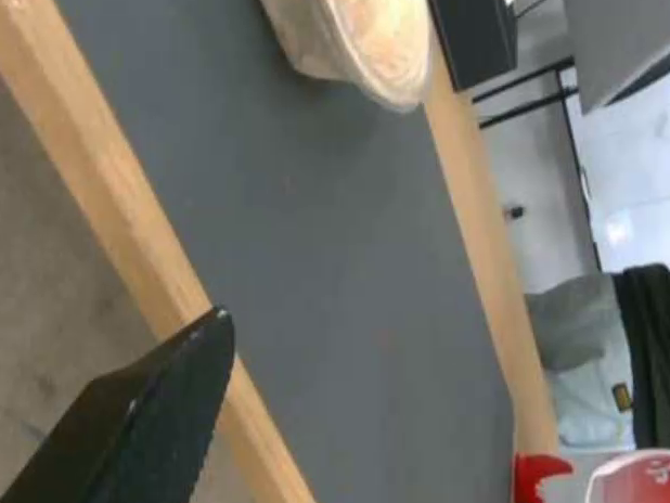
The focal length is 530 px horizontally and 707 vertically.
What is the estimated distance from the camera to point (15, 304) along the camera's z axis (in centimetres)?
88.8

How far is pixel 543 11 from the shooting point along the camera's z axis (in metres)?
2.60

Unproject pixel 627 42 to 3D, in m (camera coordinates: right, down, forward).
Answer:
(0.920, -0.495, 1.555)

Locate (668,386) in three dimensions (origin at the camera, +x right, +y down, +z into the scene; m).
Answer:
(0.743, 0.227, 1.083)

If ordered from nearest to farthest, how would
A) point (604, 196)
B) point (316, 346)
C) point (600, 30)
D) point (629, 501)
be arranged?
1. point (316, 346)
2. point (629, 501)
3. point (600, 30)
4. point (604, 196)

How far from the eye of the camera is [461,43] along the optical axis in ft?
2.38

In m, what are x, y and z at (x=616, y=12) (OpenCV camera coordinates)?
(0.911, -0.582, 1.603)

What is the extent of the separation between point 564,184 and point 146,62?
10.167 ft

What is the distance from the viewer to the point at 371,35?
0.38m

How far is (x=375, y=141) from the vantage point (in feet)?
1.54

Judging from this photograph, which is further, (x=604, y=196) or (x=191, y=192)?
(x=604, y=196)

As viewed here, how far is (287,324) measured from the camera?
1.017 ft

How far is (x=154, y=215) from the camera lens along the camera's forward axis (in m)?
0.24

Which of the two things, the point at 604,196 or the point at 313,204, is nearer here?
the point at 313,204

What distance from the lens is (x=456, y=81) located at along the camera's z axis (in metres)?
0.75

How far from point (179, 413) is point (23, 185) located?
95.8 cm

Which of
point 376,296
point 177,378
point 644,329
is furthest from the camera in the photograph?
point 644,329

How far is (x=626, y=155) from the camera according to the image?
2652 millimetres

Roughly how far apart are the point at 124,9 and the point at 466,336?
46.8 centimetres

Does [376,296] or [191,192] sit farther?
[376,296]

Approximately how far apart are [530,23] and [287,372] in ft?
8.97

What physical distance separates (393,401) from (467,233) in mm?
324

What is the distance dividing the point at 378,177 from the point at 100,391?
0.38 metres
